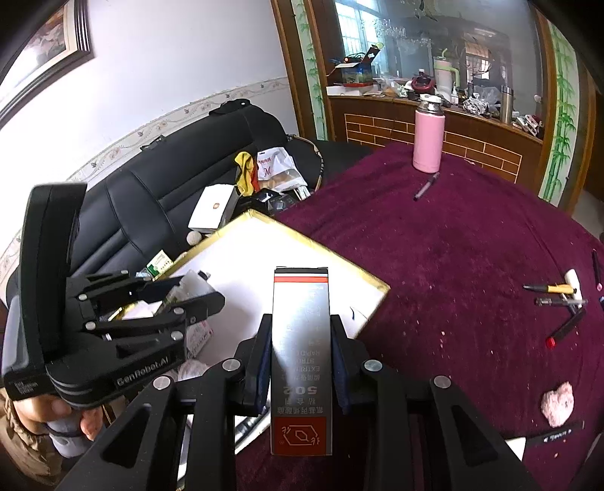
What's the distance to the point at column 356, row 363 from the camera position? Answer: 8.0 centimeters from the camera.
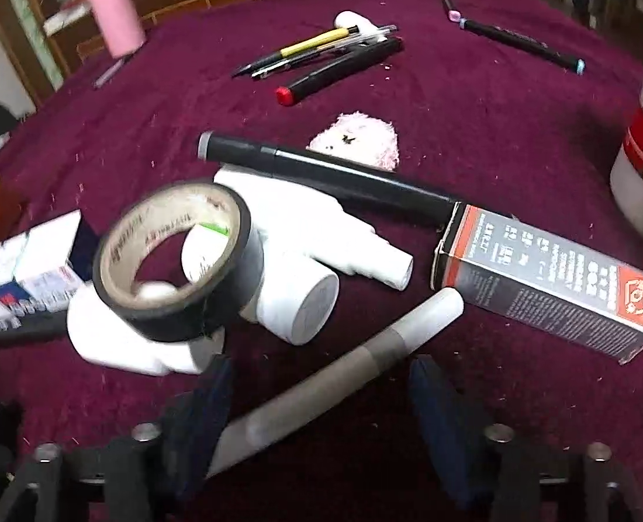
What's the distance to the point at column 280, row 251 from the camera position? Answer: 12.8 centimeters from the camera.
